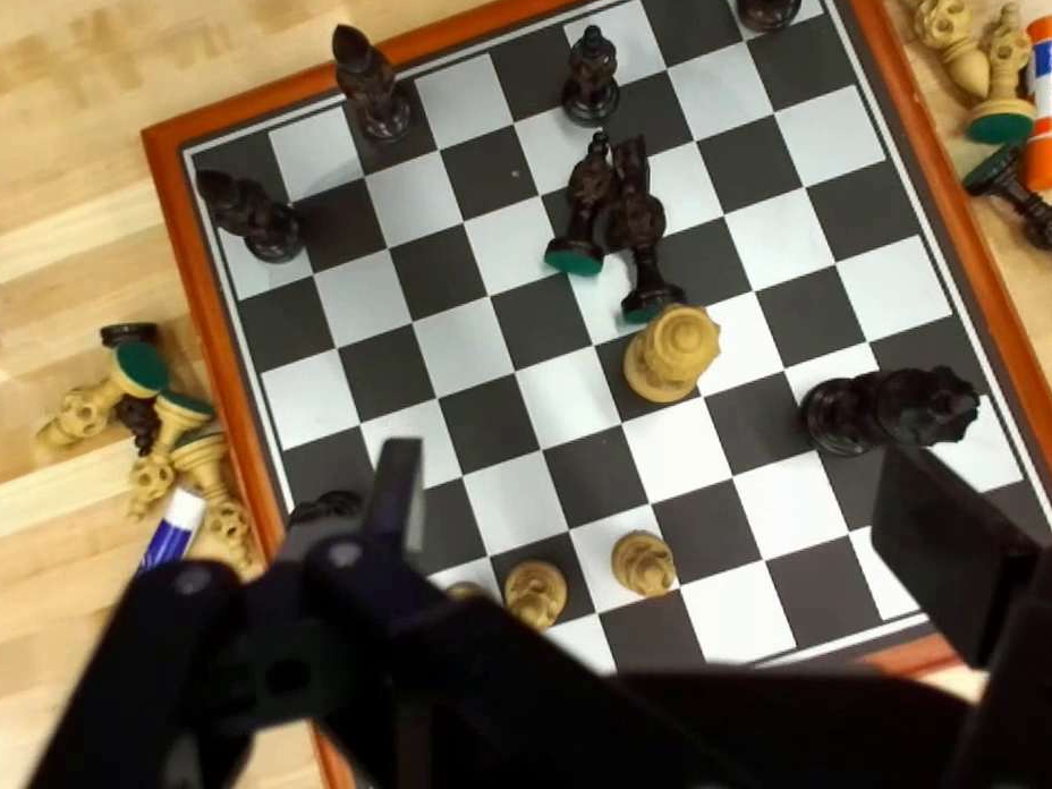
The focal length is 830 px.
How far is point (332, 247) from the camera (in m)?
0.413
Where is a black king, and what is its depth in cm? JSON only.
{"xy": [893, 409], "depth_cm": 29.0}
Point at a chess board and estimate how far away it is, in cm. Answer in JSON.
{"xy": [987, 269], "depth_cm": 39.1}
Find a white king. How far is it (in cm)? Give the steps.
Position in the image: (672, 351)
Endpoints: (646, 326), (698, 382)
Apparent size = √((698 - 646)² + (382 - 326)²) = 76 px
True size ≈ 2.9 cm
Depth = focal length × true size / apparent size = 830 × 2.9 / 76 = 31.7 cm
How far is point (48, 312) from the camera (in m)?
0.441
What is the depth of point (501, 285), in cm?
40.4
